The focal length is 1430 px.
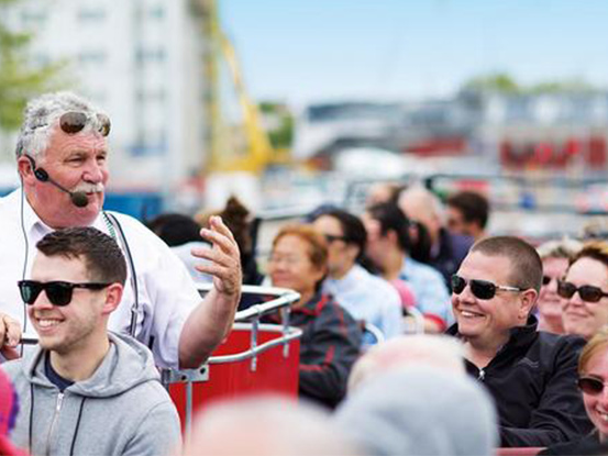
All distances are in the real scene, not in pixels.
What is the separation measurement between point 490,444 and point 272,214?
9.47 metres

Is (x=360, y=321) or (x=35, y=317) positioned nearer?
(x=35, y=317)

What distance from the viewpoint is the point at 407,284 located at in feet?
34.0

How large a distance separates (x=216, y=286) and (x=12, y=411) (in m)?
1.68

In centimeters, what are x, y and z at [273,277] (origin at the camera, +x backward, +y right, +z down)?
(-830, -18, 29)

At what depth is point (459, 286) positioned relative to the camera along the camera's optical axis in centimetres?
577

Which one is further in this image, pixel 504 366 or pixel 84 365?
pixel 504 366

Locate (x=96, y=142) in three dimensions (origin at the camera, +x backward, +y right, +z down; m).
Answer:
(-5.34, -0.78, -0.32)

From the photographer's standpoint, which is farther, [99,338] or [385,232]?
[385,232]

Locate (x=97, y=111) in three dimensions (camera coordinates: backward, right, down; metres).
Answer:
(-5.36, -0.78, -0.44)

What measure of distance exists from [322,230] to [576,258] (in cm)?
280

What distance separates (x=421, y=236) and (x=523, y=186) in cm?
785

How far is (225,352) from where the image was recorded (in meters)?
6.19

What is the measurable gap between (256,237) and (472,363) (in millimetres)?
4152

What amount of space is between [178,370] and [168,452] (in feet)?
3.47

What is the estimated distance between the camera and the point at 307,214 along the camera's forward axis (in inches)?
478

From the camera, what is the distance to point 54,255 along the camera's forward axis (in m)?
4.42

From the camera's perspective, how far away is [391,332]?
8751 mm

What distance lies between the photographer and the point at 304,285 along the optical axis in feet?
26.7

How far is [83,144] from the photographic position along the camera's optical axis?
5.34 metres

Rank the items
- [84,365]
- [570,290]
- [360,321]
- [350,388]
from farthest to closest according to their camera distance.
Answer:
1. [360,321]
2. [570,290]
3. [84,365]
4. [350,388]

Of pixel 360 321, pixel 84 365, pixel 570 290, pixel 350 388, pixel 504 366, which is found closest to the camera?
pixel 350 388

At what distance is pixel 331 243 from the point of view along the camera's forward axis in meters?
9.34
